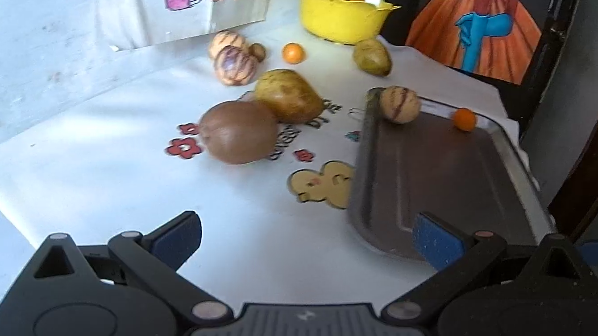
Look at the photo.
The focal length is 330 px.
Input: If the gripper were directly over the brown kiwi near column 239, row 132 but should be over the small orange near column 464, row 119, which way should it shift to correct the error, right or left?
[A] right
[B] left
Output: A
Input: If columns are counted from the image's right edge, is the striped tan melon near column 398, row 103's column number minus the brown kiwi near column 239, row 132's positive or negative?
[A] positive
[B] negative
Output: B
